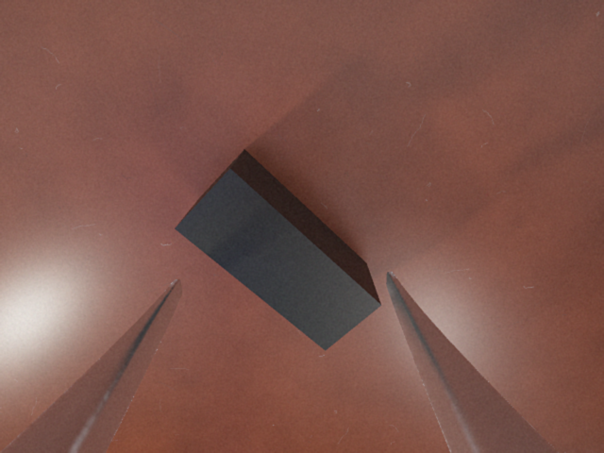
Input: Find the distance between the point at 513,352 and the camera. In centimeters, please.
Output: ~23.4 cm.
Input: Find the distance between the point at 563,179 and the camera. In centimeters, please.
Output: ~19.4 cm.
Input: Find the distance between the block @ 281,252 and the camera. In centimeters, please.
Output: ~16.3 cm.
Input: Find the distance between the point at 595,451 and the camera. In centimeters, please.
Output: ~26.6 cm.
